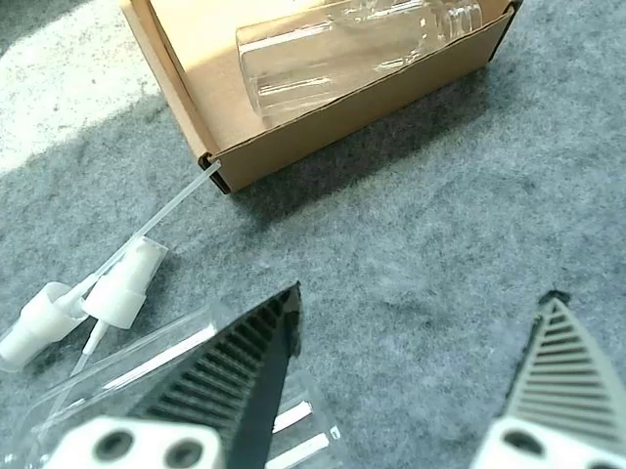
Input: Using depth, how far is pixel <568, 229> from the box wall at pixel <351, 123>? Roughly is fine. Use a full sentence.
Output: Between pixel <568, 229> and the box wall at pixel <351, 123>, the distance is 11 cm.
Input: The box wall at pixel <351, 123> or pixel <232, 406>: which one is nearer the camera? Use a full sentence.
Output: Looking at the box wall at pixel <351, 123> and pixel <232, 406>, the camera sits closer to pixel <232, 406>.
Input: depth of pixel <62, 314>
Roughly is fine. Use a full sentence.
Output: Measured from the camera, pixel <62, 314> is 20 cm away.
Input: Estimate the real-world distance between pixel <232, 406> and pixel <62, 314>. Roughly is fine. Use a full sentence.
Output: The Euclidean distance from pixel <232, 406> to pixel <62, 314> measures 14 cm.
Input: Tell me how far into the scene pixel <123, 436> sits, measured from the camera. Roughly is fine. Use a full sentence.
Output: The photo places pixel <123, 436> at a depth of 8 cm.
